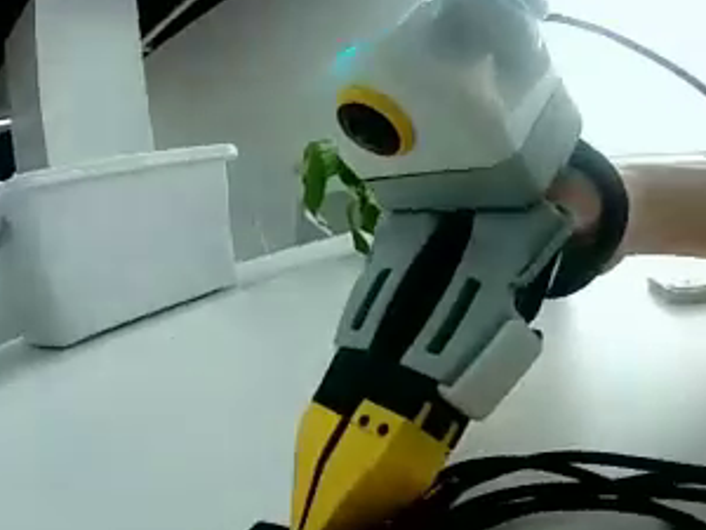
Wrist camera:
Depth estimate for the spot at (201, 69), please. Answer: 360.5 centimeters.
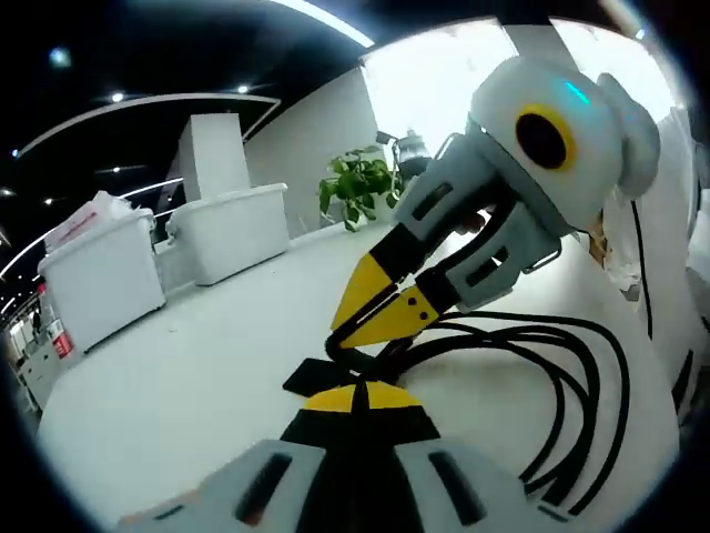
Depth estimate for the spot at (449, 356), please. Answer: 13.9 centimeters.
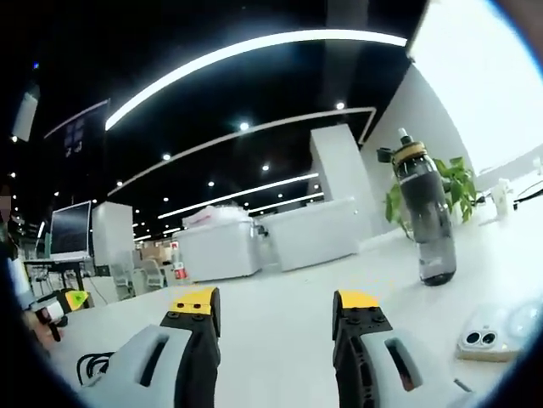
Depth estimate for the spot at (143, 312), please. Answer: 31.3 centimeters.
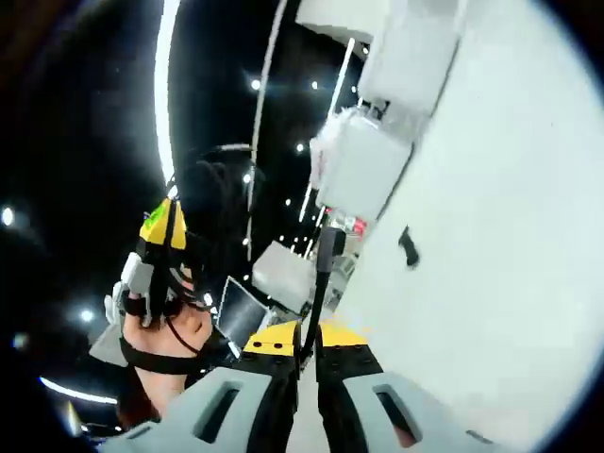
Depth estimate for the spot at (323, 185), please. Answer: 78.2 centimeters.
